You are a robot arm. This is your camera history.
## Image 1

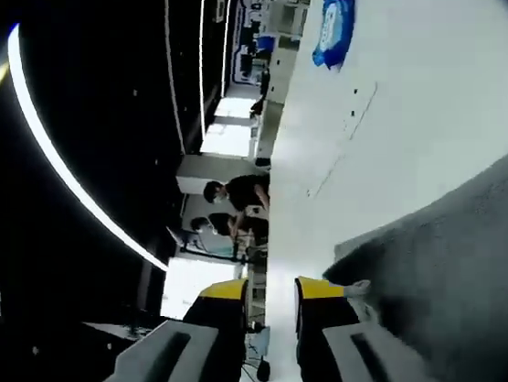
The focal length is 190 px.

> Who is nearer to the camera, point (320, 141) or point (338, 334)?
Point (338, 334).
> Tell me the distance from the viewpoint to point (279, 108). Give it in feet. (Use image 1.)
9.4 feet.
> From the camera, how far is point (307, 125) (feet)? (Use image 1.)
1.5 feet.
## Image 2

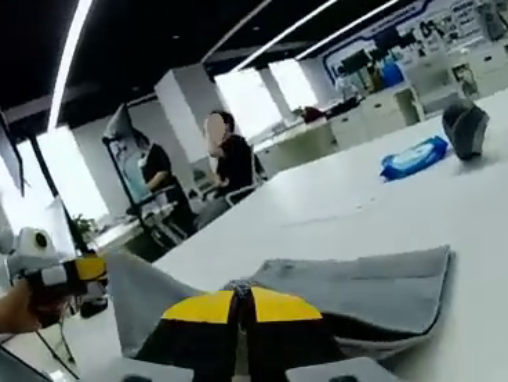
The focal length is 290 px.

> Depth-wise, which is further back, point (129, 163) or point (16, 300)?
Point (129, 163).
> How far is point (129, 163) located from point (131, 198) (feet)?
0.9 feet.
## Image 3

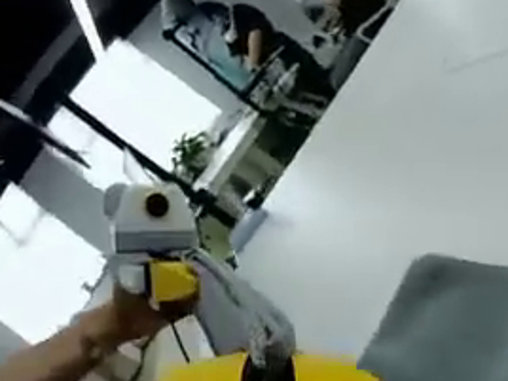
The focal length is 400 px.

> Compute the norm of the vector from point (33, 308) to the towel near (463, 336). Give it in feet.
17.1 feet.
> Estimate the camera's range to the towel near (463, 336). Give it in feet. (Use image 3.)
0.8 feet.
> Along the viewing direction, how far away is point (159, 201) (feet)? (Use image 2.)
8.5 feet.
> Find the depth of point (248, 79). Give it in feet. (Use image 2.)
18.1 feet.
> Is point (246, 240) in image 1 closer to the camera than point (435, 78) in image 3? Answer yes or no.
No.
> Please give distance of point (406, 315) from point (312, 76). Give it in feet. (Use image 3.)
8.2 feet.
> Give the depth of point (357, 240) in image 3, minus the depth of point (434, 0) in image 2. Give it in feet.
-12.7 feet.
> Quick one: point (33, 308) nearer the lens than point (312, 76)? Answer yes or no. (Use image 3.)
No.
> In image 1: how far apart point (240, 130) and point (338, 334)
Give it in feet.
20.2 feet.
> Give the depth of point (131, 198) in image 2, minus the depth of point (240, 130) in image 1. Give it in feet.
-12.4 feet.
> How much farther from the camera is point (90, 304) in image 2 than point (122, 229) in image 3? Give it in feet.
1.2 feet.
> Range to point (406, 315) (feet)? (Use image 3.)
1.0 feet.
